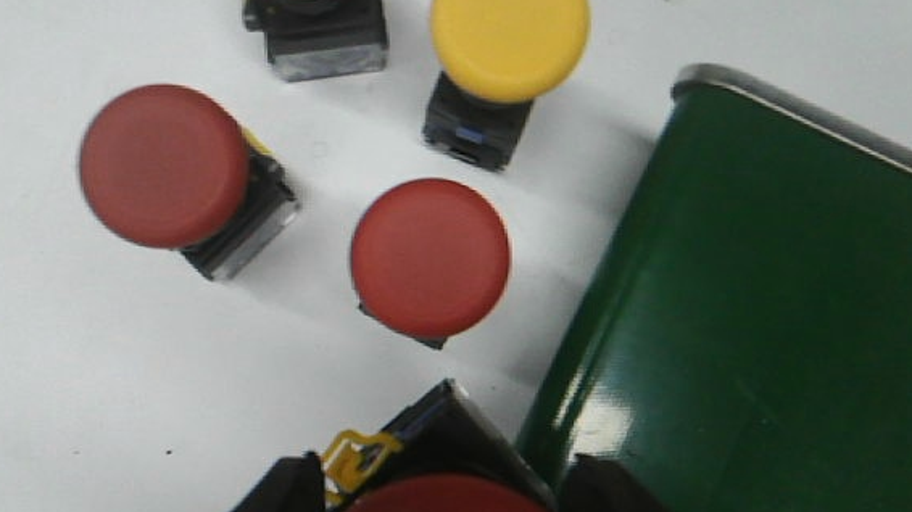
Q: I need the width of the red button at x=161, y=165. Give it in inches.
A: Close to 1.5 in.
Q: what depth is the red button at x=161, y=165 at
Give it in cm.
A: I'd say 18.3 cm.
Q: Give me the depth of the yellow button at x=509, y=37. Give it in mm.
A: Depth: 186 mm.
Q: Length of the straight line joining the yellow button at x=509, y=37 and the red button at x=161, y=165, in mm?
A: About 86 mm, straight-line.
